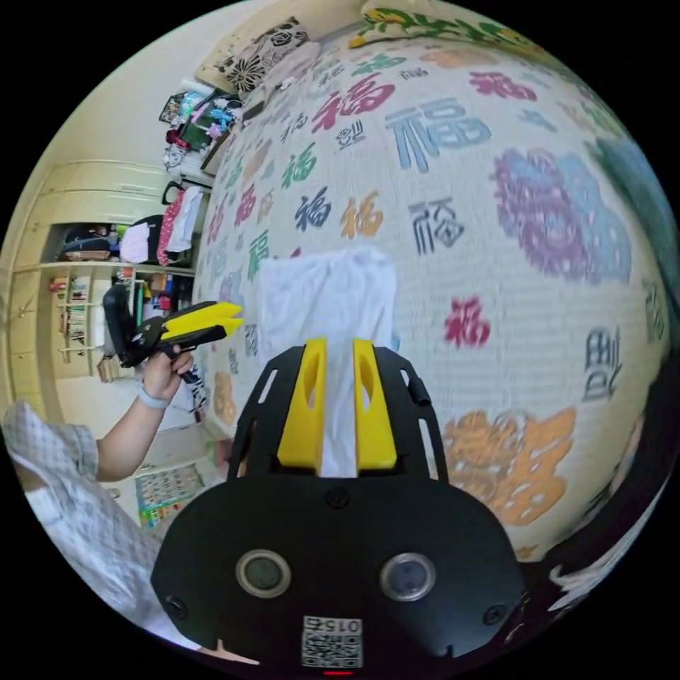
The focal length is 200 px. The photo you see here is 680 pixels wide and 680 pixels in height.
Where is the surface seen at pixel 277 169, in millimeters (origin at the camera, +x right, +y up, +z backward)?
(-151, 407, -343)

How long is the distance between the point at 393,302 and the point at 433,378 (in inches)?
3.63

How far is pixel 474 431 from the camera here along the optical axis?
0.537 feet

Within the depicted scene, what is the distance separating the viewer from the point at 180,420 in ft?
7.027

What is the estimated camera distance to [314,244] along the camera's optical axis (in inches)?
10.74

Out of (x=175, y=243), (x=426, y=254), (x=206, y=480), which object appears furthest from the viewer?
(x=206, y=480)

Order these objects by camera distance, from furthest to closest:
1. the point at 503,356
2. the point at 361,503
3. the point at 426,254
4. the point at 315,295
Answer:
the point at 315,295 > the point at 426,254 > the point at 503,356 > the point at 361,503

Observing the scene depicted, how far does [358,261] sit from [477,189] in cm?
16.4

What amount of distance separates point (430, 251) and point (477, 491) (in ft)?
0.882

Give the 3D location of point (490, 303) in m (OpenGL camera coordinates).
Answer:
(0.138, 0.038, -0.152)

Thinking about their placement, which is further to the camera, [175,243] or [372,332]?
[175,243]

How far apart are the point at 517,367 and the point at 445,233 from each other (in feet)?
0.488

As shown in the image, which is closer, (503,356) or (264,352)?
(503,356)

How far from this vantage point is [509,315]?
5.59 inches

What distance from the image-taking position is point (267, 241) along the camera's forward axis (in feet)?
1.160

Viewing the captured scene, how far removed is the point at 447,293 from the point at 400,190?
14.0cm

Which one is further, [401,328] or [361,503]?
[401,328]

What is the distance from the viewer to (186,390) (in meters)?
0.587

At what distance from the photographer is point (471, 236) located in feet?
0.508

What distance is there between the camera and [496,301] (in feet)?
0.488

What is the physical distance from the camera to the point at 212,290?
569 millimetres

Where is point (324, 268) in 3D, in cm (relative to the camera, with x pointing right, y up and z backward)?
(-2.4, 10.5, -26.5)

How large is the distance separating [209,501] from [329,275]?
0.263m
